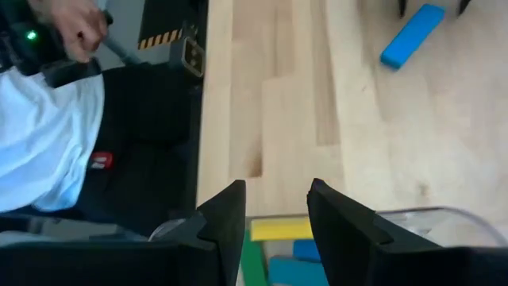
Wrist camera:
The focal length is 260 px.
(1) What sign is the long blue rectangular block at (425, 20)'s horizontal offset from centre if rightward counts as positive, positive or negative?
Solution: positive
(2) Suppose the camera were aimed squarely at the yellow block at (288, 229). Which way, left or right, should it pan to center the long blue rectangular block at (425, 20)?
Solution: right
